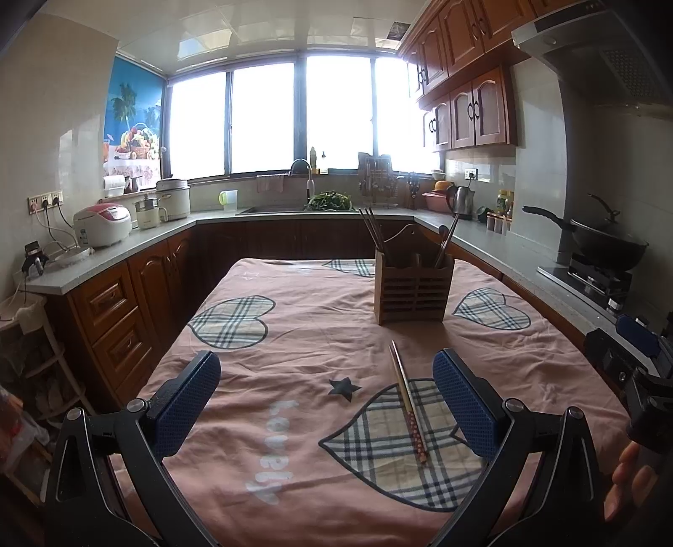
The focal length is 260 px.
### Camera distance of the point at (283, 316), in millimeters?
The point at (283, 316) has a depth from the camera of 512 millimeters.

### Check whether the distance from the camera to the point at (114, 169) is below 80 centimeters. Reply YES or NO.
NO

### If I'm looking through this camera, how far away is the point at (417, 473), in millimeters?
The point at (417, 473) appears at a camera distance of 203 millimeters.

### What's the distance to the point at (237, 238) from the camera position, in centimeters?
The depth of the point at (237, 238) is 160.1 centimeters.

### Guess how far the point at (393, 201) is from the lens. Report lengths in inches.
From where the picture was taken, the point at (393, 201) is about 74.5 inches away.

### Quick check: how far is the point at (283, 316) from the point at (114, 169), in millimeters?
The point at (283, 316) and the point at (114, 169) sit about 1922 millimeters from each other.

